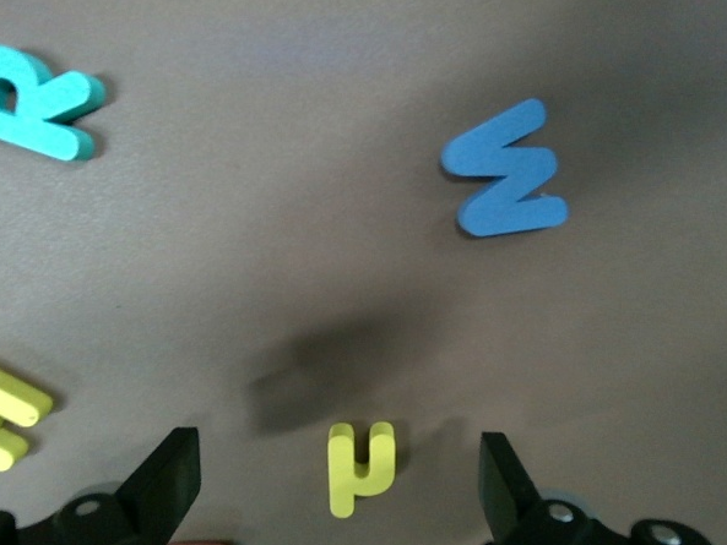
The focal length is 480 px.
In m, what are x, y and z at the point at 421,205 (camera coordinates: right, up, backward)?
(0.018, 0.021, -0.150)

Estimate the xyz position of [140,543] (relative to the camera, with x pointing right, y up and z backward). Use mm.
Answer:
(-41, -50, -86)

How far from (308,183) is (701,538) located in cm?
13.0

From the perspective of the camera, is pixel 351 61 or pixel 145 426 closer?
pixel 351 61

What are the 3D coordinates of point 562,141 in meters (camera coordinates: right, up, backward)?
(0.062, 0.041, -0.146)

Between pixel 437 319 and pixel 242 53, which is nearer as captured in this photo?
pixel 242 53

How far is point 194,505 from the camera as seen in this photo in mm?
176

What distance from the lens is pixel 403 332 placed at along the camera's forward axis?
16.0cm

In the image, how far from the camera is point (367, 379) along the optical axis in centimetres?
16.4

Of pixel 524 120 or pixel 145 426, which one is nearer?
pixel 524 120

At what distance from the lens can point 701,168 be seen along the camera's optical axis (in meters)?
0.148

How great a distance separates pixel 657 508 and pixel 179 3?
0.240 meters

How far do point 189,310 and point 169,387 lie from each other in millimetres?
29

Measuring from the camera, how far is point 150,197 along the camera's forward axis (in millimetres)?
149

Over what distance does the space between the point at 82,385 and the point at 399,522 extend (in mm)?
124

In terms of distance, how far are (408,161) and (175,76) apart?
7.3 cm

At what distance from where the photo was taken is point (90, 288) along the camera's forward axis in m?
0.155

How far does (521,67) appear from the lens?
0.141 m

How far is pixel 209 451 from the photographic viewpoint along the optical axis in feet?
0.558

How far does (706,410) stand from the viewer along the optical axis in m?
0.169
